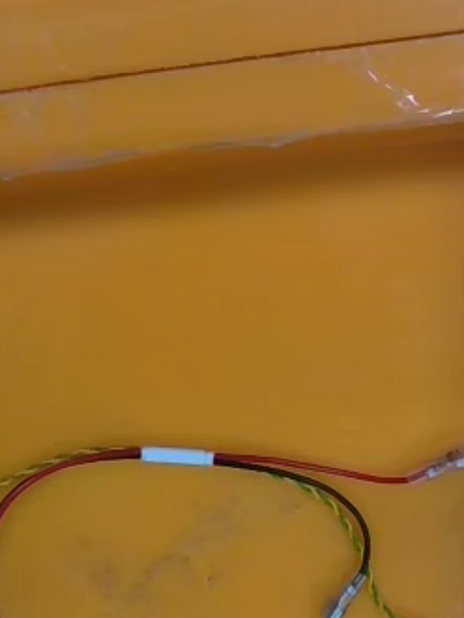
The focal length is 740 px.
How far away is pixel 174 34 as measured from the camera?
0.498 ft

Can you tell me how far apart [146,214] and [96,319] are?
3.5 cm

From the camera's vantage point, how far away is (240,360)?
0.756 ft

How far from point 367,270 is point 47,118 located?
112mm

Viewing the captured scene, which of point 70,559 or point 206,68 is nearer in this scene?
point 206,68

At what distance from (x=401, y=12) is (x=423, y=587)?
0.183 m

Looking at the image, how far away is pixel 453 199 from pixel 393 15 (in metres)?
0.084

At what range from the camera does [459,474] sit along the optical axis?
24.2 centimetres

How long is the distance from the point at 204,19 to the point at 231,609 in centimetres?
18.6

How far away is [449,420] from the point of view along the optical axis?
0.239 m

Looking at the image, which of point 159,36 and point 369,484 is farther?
point 369,484

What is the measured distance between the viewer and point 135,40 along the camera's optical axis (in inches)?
5.97

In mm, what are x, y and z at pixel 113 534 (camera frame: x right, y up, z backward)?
(-40, -75, -238)

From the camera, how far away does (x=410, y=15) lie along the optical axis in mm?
154

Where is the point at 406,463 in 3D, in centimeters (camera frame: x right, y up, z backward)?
(5.6, -5.0, -24.0)

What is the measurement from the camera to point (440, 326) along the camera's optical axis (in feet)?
0.764

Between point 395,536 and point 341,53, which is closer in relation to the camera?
point 341,53

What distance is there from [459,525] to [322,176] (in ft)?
0.403

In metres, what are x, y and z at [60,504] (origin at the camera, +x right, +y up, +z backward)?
(-0.056, -0.064, -0.235)

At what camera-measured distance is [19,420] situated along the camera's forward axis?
22.9 centimetres

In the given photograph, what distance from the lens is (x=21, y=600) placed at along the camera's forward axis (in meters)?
0.240
